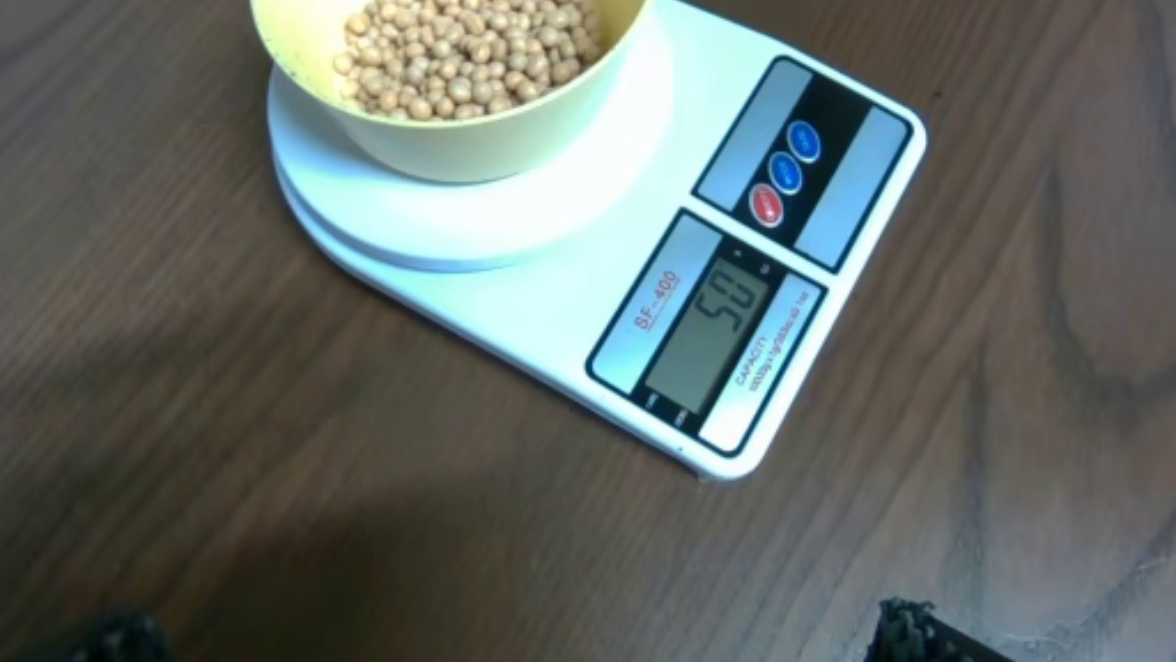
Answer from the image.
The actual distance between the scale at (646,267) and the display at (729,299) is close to 3 cm.
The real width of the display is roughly 2 cm.
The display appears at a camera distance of 24 cm.
